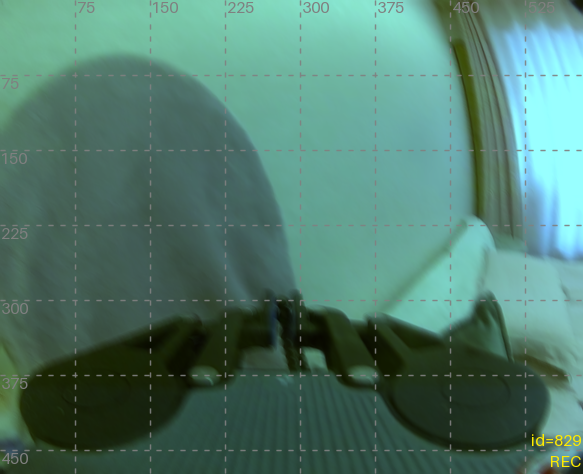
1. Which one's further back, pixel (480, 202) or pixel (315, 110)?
pixel (480, 202)
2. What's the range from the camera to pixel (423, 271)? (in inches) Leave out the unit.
35.5
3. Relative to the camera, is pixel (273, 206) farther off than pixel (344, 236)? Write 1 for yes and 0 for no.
0
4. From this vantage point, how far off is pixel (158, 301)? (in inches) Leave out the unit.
11.0
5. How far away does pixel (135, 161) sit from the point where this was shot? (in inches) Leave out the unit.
10.1
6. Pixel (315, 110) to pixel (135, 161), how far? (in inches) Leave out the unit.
14.2
